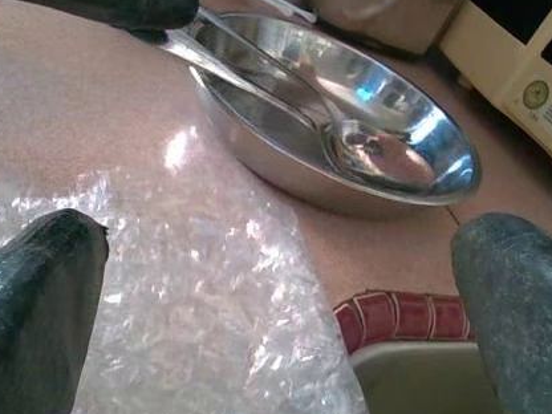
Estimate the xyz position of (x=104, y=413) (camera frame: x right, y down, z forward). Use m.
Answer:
(-0.038, 0.045, 0.114)

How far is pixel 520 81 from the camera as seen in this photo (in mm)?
380

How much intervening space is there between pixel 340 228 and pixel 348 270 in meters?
0.025

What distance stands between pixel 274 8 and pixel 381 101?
0.537 ft

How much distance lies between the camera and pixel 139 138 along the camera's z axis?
0.240 metres

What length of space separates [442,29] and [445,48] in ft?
0.053

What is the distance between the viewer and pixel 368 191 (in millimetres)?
223

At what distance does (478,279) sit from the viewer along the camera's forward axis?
9.0cm

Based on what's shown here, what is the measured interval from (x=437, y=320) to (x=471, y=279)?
14.9 centimetres

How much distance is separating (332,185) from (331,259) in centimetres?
3.3

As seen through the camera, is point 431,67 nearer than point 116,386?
No

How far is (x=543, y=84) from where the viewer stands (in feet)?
1.196

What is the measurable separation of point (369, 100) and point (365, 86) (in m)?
0.010

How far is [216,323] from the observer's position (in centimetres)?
14.3

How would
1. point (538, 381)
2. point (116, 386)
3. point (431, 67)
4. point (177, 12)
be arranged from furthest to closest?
1. point (431, 67)
2. point (177, 12)
3. point (116, 386)
4. point (538, 381)

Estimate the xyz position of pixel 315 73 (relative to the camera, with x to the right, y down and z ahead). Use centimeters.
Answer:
(2.4, -8.2, 32.7)

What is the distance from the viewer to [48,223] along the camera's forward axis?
0.277ft

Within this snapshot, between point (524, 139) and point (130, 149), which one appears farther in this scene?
point (524, 139)

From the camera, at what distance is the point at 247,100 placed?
0.880 feet

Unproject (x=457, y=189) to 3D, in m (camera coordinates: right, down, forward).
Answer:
(0.086, -0.009, 0.256)

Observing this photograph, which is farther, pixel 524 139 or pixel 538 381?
pixel 524 139

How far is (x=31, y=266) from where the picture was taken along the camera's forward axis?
71 mm

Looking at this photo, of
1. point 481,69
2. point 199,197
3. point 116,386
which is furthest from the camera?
point 481,69
